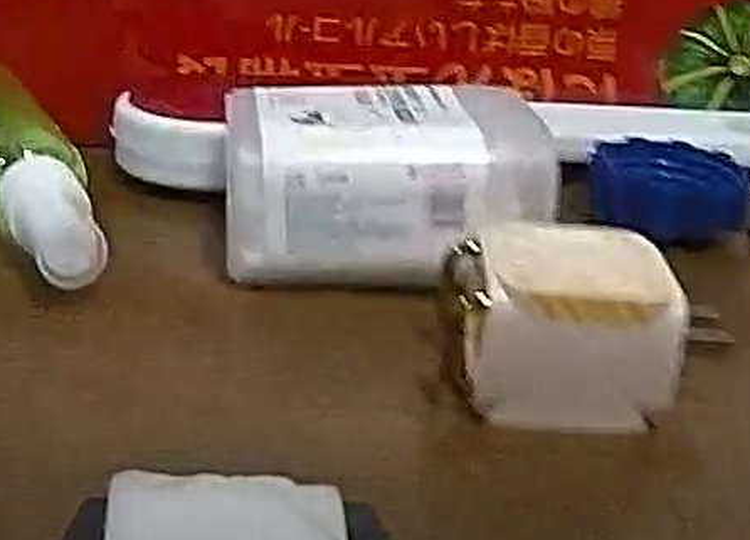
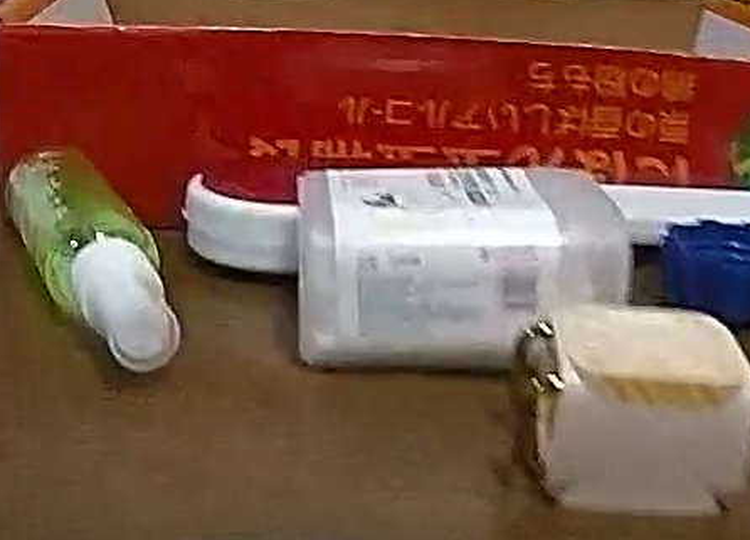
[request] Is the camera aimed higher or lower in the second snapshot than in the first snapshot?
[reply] Higher.
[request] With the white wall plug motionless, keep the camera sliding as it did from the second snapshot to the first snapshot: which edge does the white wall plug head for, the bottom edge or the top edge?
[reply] The top edge.
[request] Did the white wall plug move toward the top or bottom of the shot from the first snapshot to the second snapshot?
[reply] Bottom.
